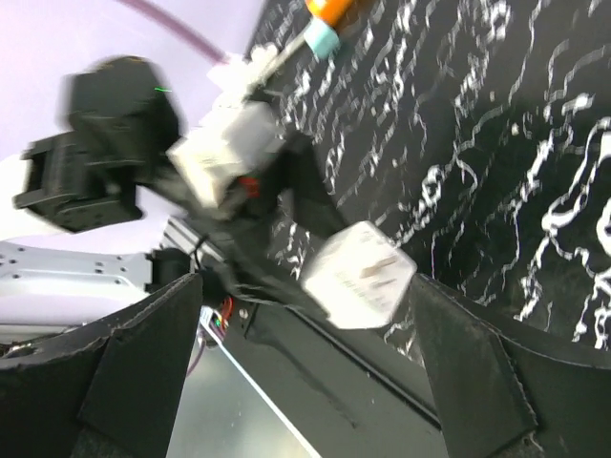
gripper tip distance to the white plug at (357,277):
13 centimeters
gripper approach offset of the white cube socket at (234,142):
9 centimeters
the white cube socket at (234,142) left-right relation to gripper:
left
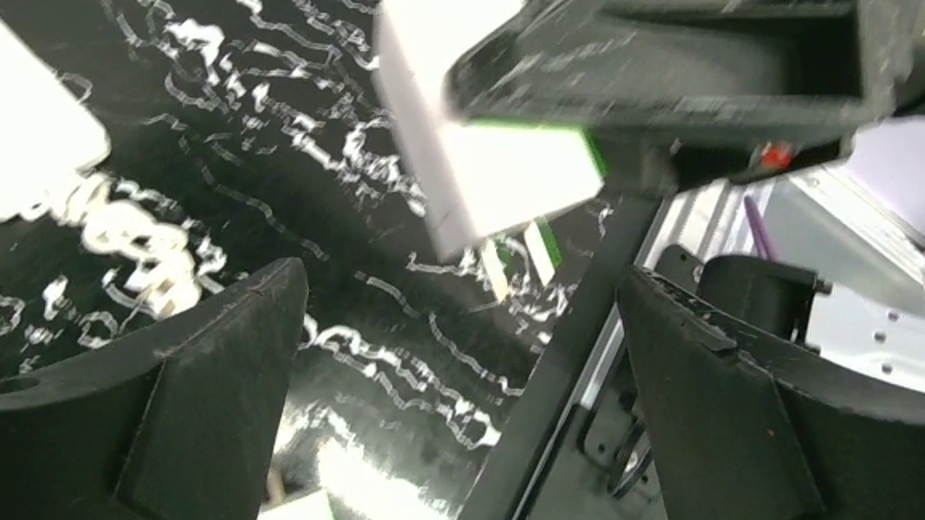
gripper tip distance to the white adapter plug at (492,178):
3 centimeters
